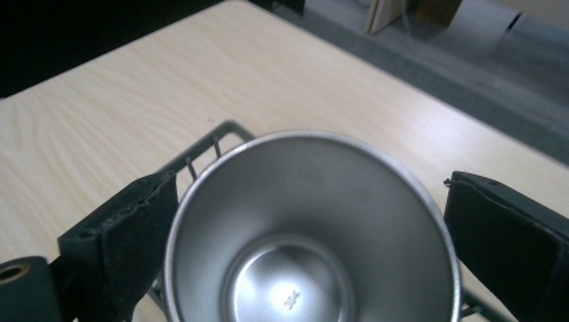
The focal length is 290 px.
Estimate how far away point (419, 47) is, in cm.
151.2
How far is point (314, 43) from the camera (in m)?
0.404
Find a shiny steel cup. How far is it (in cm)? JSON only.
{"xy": [309, 240], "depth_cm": 10.8}
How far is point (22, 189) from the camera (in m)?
0.257
